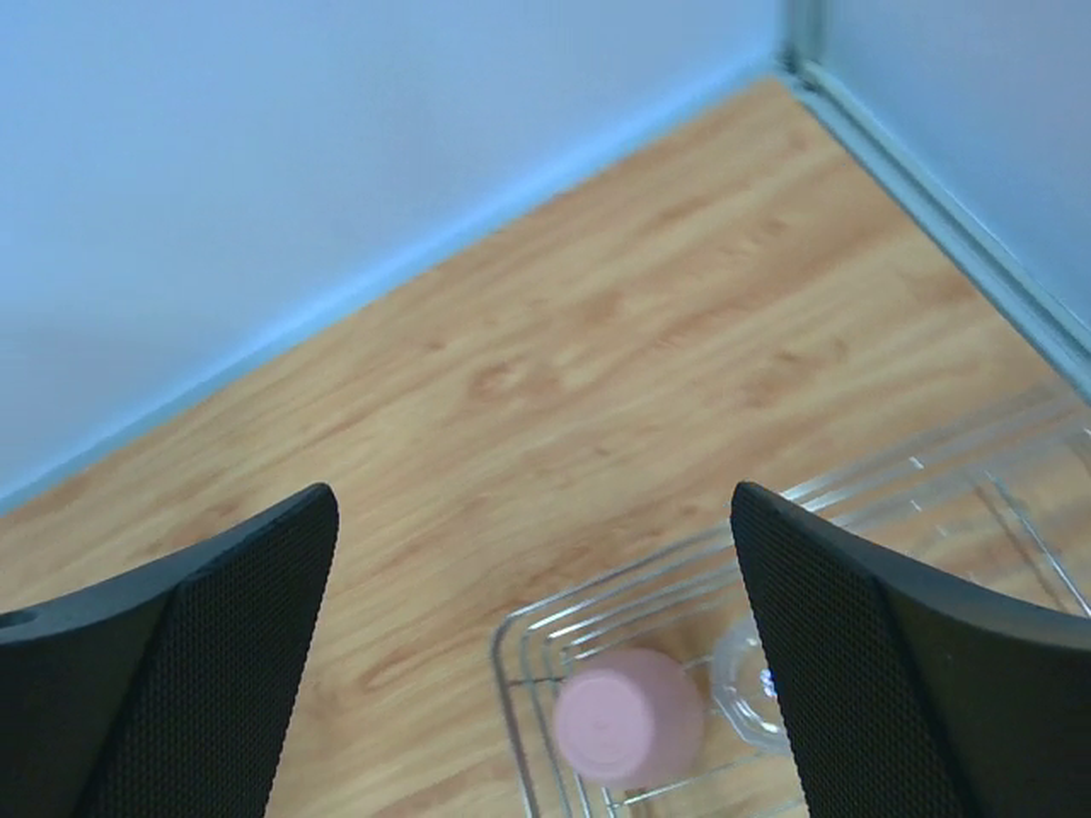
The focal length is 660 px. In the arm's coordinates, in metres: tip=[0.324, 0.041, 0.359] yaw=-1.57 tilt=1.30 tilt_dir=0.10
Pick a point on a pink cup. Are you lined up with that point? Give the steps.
Pink cup: at (631, 711)
Going straight down, the gripper lands at: (702, 631)
Gap right in the image ≈ -0.025 m
Gap up in the image ≈ -0.048 m
Image right, in the arm's axes = (cos(yaw), sin(yaw)) = (cos(-1.57), sin(-1.57)) = (0.001, -1.000)
Image up, in the arm's axes = (-sin(yaw), cos(yaw)) = (1.000, 0.001)
Move = gap right * image right + gap up * image up = -0.025 * (0.001, -1.000) + (-0.048) * (1.000, 0.001) = (-0.048, 0.025) m
New position = tip + move = (0.324, 0.041) + (-0.048, 0.025) = (0.276, 0.066) m
Length of the move = sqrt((-0.048)^2 + 0.025^2) = 0.054 m
Lined up (within 0.02 m)? 0.054 >= 0.02, so no
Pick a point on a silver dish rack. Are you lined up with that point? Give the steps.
Silver dish rack: at (982, 495)
Going straight down, the gripper lands at: (702, 631)
Gap right in the image ≈ 0.188 m
Gap up in the image ≈ 0.079 m
Image right, in the arm's axes = (cos(yaw), sin(yaw)) = (cos(-1.57), sin(-1.57)) = (0.001, -1.000)
Image up, in the arm's axes = (-sin(yaw), cos(yaw)) = (1.000, 0.001)
Move = gap right * image right + gap up * image up = 0.188 * (0.001, -1.000) + 0.079 * (1.000, 0.001) = (0.079, -0.188) m
New position = tip + move = (0.324, 0.041) + (0.079, -0.188) = (0.403, -0.147) m
Length of the move = sqrt(0.079^2 + (-0.188)^2) = 0.204 m
Lined up (within 0.02 m)? 0.204 >= 0.02, so no
